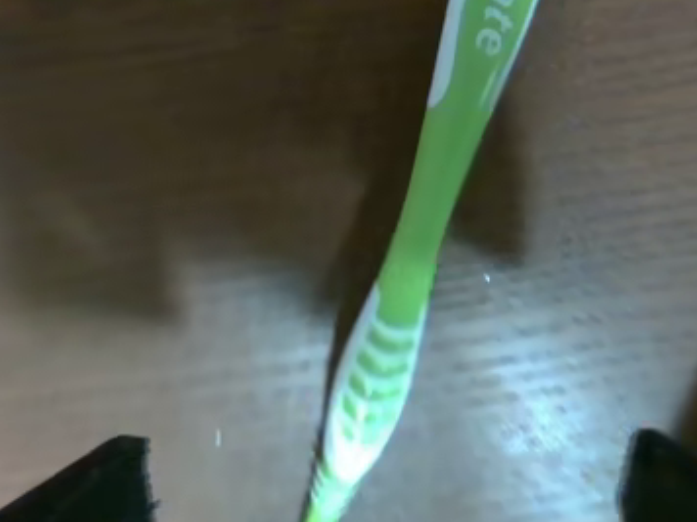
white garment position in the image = can't see any white garment
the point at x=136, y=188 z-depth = 11.3cm
